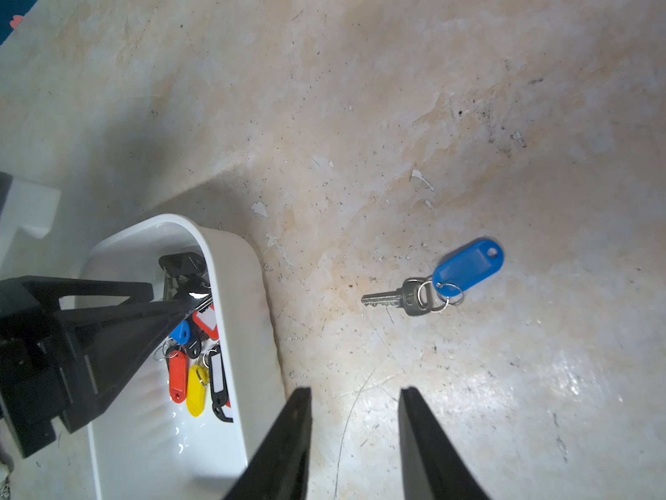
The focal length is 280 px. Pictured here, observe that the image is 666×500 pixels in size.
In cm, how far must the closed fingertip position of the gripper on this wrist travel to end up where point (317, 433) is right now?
16.4

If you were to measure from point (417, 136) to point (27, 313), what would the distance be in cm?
25.7

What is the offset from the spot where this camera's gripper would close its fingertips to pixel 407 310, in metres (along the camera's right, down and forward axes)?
(0.050, -0.009, 0.104)

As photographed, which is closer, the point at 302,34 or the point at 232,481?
the point at 302,34

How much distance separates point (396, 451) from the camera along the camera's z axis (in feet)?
0.676

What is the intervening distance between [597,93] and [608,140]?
2.7 centimetres

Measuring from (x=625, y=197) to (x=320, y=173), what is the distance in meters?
0.196

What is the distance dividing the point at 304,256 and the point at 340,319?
57mm

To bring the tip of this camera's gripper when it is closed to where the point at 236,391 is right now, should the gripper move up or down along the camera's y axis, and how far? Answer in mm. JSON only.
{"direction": "down", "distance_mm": 34}

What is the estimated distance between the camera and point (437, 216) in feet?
0.636

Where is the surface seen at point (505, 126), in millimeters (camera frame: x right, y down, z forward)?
(113, -75, 177)

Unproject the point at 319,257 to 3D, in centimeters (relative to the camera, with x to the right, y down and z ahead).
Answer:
(-1.0, 0.6, 23.0)

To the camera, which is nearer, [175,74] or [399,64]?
[399,64]

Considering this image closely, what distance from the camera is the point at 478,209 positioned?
0.183 meters

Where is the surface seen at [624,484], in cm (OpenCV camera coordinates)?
(16.6, 12.5, 15.5)

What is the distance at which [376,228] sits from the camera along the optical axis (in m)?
0.211

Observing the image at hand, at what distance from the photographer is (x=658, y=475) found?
149 mm

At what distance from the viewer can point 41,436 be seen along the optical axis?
15.7 cm

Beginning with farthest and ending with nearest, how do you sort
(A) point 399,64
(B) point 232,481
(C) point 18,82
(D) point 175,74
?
1. (C) point 18,82
2. (D) point 175,74
3. (B) point 232,481
4. (A) point 399,64

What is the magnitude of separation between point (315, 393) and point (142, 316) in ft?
0.457

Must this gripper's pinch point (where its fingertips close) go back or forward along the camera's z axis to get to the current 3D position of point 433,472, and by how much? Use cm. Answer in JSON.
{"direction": "back", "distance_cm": 3.4}

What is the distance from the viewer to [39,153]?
15.91 inches

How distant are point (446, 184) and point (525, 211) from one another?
5.1cm

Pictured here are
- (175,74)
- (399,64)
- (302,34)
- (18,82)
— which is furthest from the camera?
(18,82)

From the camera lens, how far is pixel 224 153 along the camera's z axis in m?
0.270

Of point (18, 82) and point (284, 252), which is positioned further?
point (18, 82)

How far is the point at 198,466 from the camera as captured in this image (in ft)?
0.922
